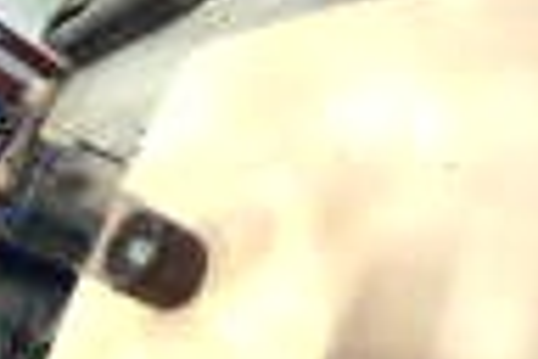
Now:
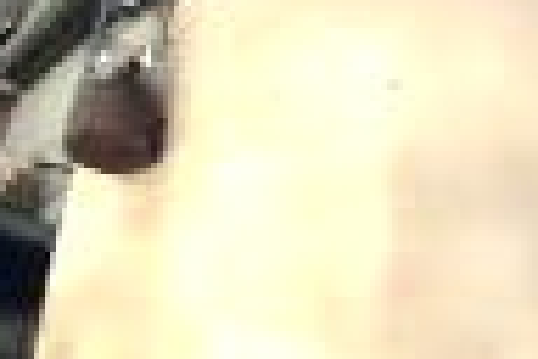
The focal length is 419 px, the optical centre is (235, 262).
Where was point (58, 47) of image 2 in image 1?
[122, 35]
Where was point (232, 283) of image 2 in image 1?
[268, 309]
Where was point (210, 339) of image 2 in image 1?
[237, 355]
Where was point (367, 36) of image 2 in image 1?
[433, 113]
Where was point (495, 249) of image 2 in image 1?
[507, 331]
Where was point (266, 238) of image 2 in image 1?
[307, 276]
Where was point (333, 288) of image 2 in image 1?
[360, 335]
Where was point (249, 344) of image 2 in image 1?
out of view
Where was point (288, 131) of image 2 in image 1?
[345, 184]
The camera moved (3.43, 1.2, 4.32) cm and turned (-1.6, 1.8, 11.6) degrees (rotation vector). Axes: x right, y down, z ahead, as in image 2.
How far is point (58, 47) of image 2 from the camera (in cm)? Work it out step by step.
Match in image 1: (122, 35)
Lens distortion: too large to triangulate
Depth by eye ~ 314.2 cm
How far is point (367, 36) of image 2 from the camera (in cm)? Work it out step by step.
Match in image 1: (433, 113)
Lens distortion: too large to triangulate
Depth by eye ~ 38.1 cm
